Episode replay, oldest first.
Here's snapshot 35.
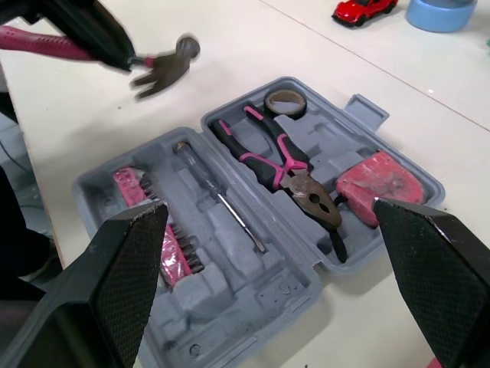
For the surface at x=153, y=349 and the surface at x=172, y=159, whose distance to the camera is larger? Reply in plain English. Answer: That's the surface at x=172, y=159.
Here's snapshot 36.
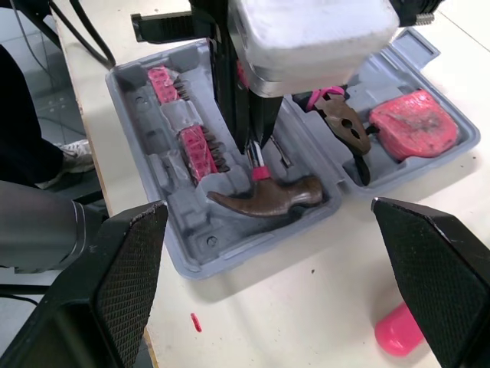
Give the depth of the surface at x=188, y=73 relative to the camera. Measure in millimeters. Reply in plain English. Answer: Close to 276 mm.
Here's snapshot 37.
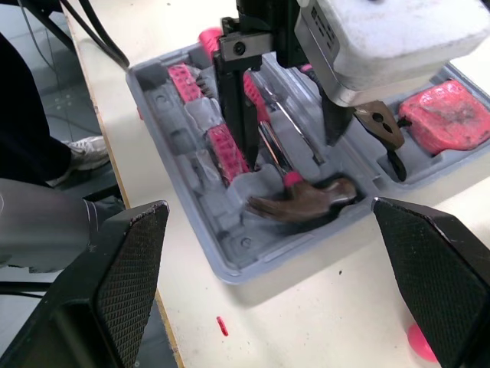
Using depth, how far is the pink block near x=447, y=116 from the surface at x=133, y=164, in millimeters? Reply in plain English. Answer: My estimate is 243 mm.
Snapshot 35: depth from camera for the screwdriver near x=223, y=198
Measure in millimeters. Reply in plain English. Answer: Maybe 249 mm.
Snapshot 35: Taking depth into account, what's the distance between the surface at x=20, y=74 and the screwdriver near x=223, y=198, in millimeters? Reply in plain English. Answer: 379 mm
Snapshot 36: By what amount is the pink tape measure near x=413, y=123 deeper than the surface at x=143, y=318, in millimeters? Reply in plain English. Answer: My estimate is 152 mm.
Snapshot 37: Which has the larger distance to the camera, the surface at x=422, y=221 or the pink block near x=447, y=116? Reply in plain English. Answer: Farther: the pink block near x=447, y=116
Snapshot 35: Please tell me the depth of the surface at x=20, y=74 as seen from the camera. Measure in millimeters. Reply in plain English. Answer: Maybe 418 mm.
